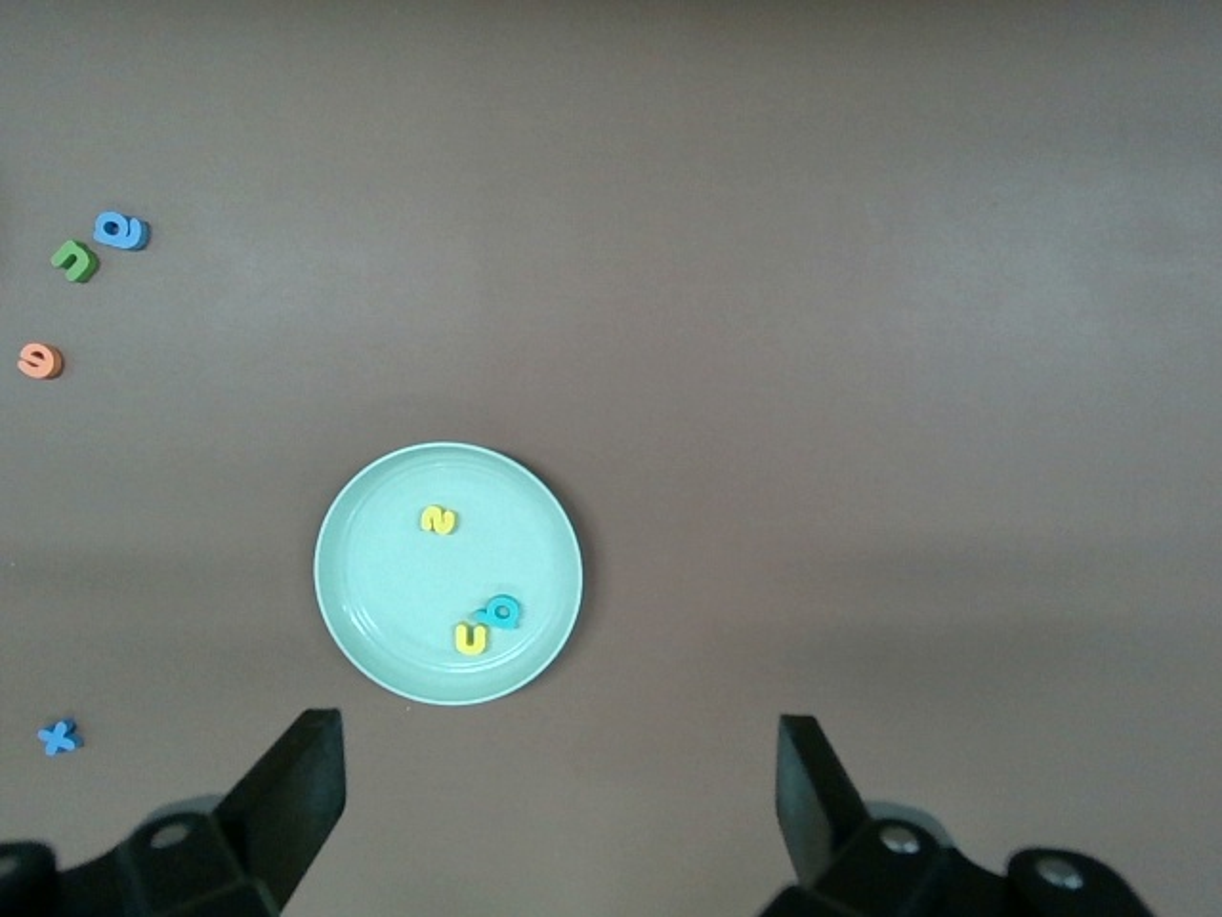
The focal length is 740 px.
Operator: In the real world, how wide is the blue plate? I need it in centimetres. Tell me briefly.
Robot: The width of the blue plate is 19.8 cm.
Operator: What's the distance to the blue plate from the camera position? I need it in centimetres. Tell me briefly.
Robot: Relative to the camera, the blue plate sits at a depth of 56.7 cm.
